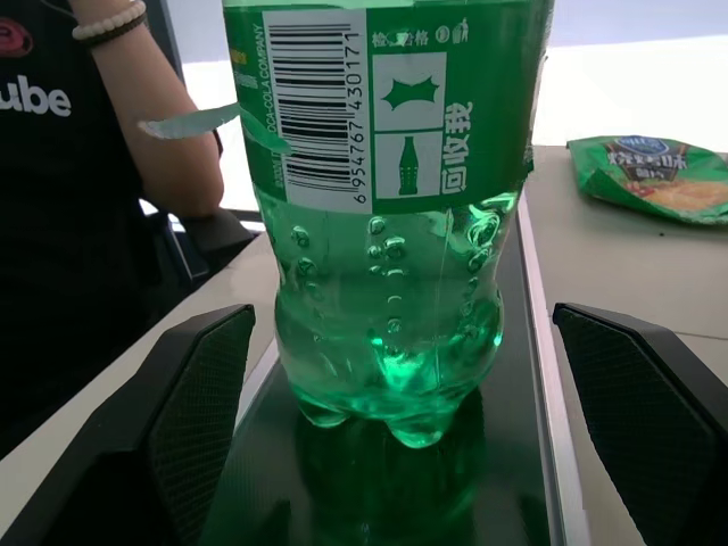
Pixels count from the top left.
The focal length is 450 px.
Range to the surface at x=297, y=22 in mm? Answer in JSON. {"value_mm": 69}
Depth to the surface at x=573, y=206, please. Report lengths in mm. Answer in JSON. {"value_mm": 398}
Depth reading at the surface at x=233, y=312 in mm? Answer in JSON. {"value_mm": 94}
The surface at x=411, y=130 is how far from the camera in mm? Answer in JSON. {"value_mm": 76}
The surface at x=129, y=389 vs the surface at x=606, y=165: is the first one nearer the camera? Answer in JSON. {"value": true}
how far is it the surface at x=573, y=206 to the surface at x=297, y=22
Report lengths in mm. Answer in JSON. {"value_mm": 384}
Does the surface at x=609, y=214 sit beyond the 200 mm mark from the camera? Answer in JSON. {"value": true}
